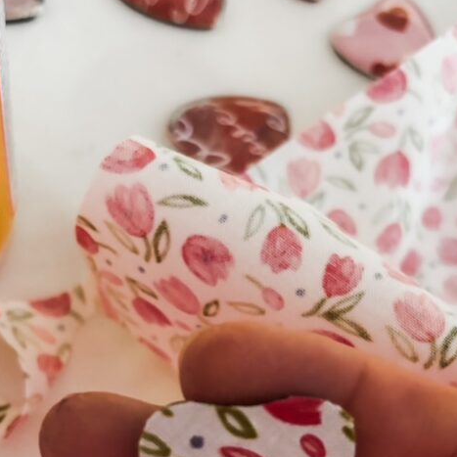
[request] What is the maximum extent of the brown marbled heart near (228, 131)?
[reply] 0.024 m
